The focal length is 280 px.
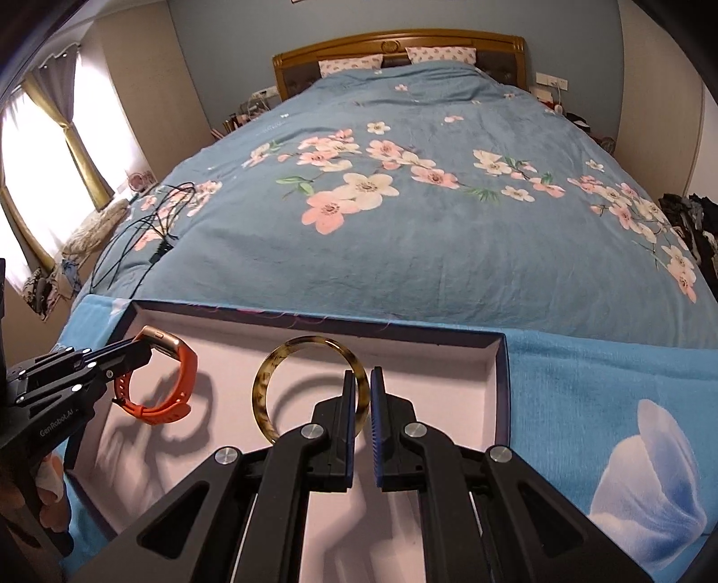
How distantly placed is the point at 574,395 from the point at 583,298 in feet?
0.634

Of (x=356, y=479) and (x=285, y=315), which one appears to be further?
(x=285, y=315)

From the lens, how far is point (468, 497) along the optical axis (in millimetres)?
50

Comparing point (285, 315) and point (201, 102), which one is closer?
point (285, 315)

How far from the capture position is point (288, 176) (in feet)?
1.353

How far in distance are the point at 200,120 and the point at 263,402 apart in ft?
9.605

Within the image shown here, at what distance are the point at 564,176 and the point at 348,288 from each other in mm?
544

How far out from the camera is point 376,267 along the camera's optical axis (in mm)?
306

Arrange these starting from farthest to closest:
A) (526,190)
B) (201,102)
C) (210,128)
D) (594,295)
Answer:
1. (210,128)
2. (201,102)
3. (526,190)
4. (594,295)

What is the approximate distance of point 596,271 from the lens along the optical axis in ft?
0.830

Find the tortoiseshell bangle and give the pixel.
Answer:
(269, 386)

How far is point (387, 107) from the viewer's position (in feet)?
2.468

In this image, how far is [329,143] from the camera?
50.9 centimetres

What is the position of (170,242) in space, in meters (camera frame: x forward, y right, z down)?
(0.515, -0.439, -0.157)

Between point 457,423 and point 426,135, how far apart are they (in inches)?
27.13

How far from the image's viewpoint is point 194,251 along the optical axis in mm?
377

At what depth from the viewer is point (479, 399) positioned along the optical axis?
0.428 feet

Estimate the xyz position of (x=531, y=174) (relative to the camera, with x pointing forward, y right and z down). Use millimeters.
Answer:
(438, 352, -281)
